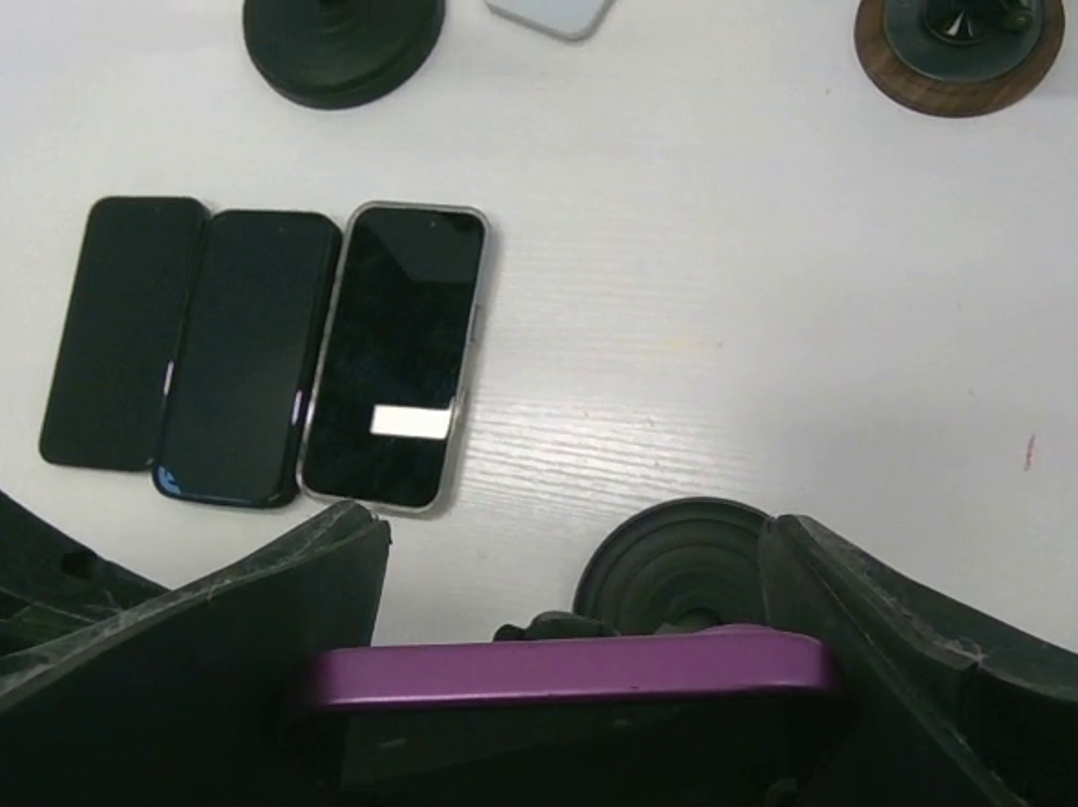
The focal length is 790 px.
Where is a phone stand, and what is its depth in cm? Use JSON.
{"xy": [337, 50], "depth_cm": 41.1}
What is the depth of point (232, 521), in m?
0.384
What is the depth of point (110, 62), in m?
0.450
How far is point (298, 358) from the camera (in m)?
0.386
